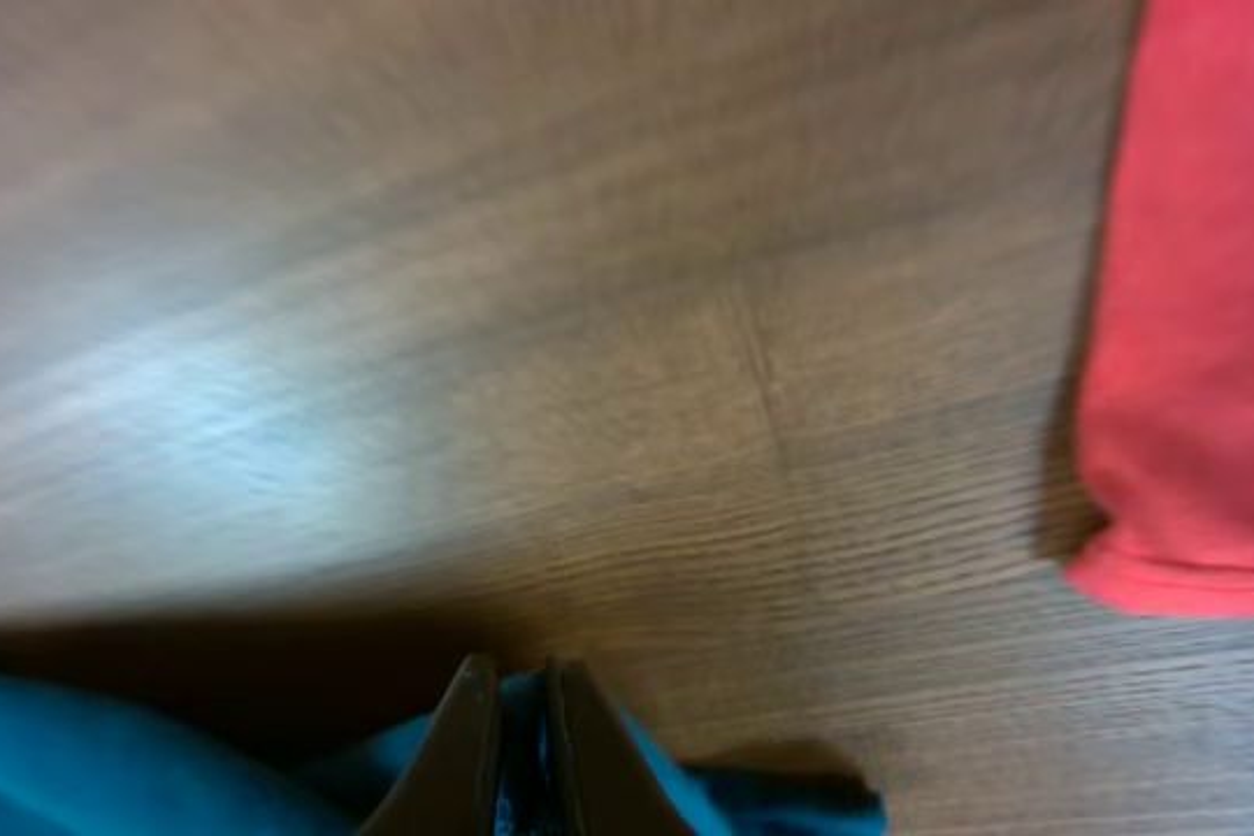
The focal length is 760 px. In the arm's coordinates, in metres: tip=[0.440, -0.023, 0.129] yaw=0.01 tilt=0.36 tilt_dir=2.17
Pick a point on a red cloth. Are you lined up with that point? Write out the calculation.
Red cloth: pixel (1183, 421)
Where the gripper would land: (634, 476)
Gap right in the image ≈ 0.137 m
Gap up in the image ≈ 0.023 m
Image right, in the arm's axes = (cos(yaw), sin(yaw)) = (cos(0.01), sin(0.01)) = (1.000, 0.010)
Image up, in the arm's axes = (-sin(yaw), cos(yaw)) = (-0.010, 1.000)
Move = gap right × image right + gap up × image up = 0.137 × (1.000, 0.010) + 0.023 × (-0.010, 1.000) = (0.137, 0.024) m
Goal = tip + move = (0.440, -0.023) + (0.137, 0.024) = (0.577, 0.001) m
Distance to move = √(0.137² + 0.024²) = 0.139 m
Lined up (within 0.02 m)? 0.139 ≥ 0.02, so no
